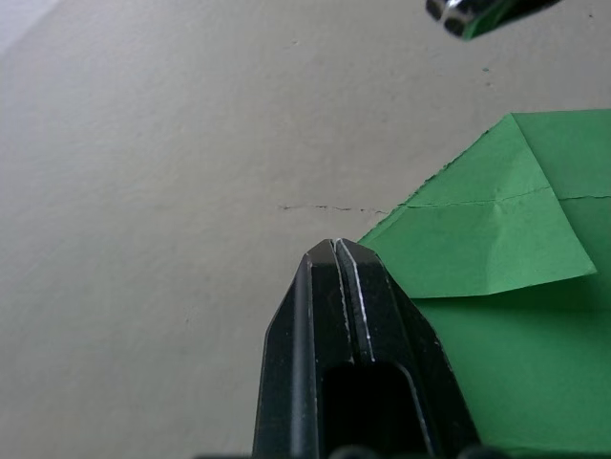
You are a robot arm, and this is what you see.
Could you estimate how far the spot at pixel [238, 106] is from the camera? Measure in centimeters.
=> 13 cm
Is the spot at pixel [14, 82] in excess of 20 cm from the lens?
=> No
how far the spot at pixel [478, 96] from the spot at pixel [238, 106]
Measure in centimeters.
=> 9 cm
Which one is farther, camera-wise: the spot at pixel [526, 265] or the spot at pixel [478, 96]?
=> The spot at pixel [478, 96]
